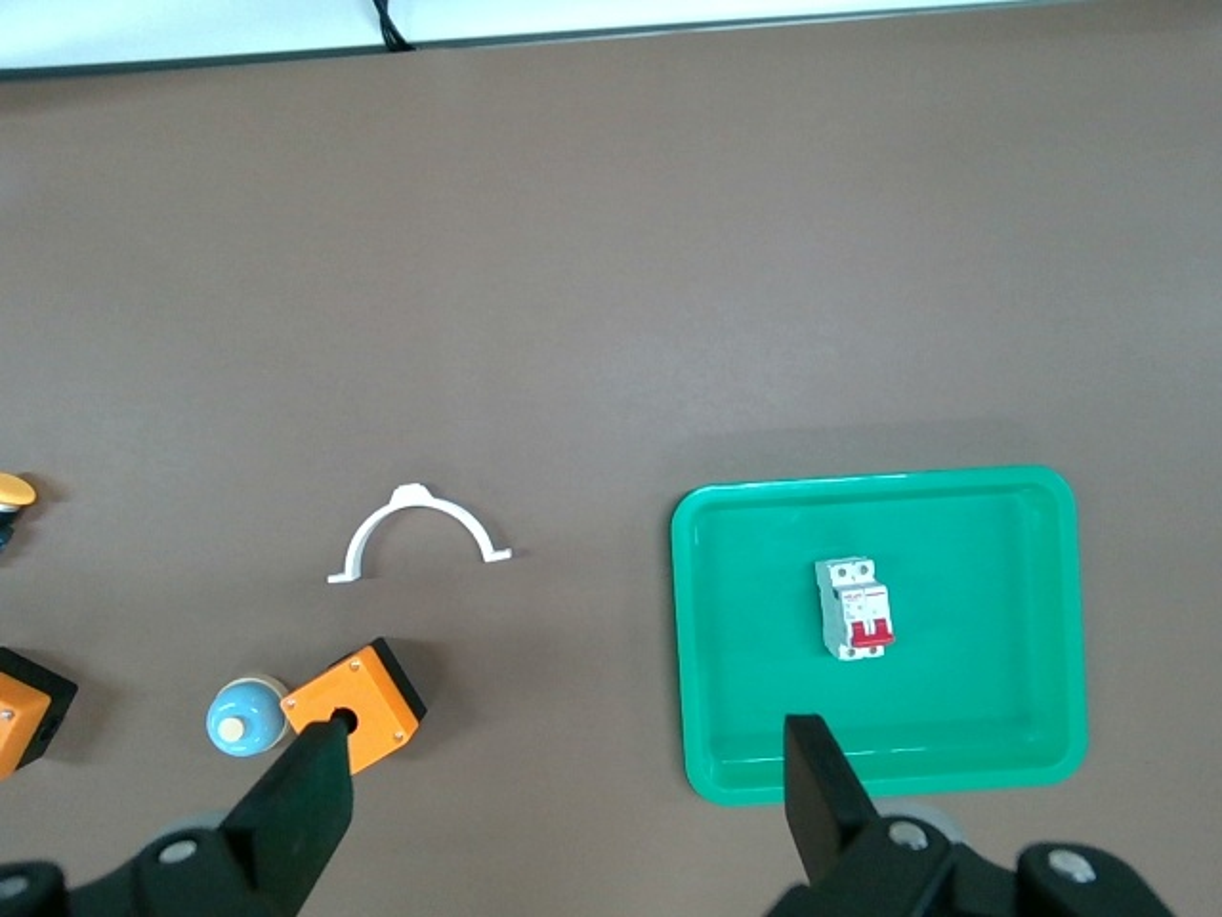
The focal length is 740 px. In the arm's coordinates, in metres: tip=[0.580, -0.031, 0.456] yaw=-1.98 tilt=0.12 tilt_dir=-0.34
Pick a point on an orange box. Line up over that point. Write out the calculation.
Orange box: at (367, 688)
Where the gripper would land: (603, 534)
Error right in the picture ≈ -0.181 m
Error up in the picture ≈ -0.108 m
Picture right, in the arm's axes = (cos(yaw), sin(yaw)) = (cos(-1.98), sin(-1.98)) = (-0.398, -0.917)
Picture up, in the arm's axes = (-sin(yaw), cos(yaw)) = (0.917, -0.398)
Move = error right × picture right + error up × picture up = -0.181 × (-0.398, -0.917) + (-0.108) × (0.917, -0.398) = (-0.027, 0.209) m
New position = tip + move = (0.580, -0.031) + (-0.027, 0.209) = (0.553, 0.178) m
Distance to move = √((-0.027)² + 0.209²) = 0.211 m
Already lined up (within 0.02 m)? 0.211 ≥ 0.02, so no
